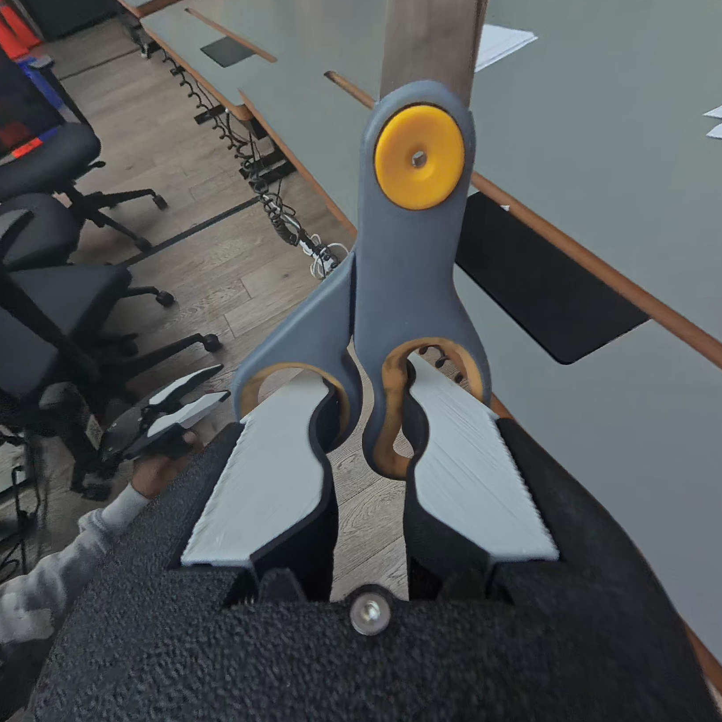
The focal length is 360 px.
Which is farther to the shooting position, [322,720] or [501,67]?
[501,67]

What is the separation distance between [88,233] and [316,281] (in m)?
1.597

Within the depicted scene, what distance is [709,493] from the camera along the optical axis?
0.750 ft

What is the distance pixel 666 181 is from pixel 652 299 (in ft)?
0.589

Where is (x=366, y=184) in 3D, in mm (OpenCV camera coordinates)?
(2, -40, 85)

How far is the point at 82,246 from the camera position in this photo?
2158 mm

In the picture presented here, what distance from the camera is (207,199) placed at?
7.053 ft

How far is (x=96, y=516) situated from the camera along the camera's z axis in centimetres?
41.5

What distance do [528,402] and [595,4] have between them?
846mm

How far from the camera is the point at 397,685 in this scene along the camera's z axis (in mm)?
42

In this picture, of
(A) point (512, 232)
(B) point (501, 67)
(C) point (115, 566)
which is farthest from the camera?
(B) point (501, 67)

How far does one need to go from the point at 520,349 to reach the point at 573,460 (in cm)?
10.7

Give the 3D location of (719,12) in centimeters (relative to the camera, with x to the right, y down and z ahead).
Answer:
(56.5, -54.5, 57.4)

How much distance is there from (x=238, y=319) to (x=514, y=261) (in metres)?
1.350

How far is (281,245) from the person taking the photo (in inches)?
69.53

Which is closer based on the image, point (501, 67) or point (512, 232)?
point (512, 232)

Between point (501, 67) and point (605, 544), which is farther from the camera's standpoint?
point (501, 67)

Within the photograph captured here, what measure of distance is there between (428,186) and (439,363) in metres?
0.138

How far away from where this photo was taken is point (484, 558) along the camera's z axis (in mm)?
60

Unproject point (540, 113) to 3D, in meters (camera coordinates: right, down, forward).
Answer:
(0.261, -0.355, 0.527)

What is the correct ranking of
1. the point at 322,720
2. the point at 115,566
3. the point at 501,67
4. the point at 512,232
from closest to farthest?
the point at 322,720 → the point at 115,566 → the point at 512,232 → the point at 501,67

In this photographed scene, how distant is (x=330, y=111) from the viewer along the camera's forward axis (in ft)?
2.205

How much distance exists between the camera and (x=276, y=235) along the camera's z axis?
1.815 metres
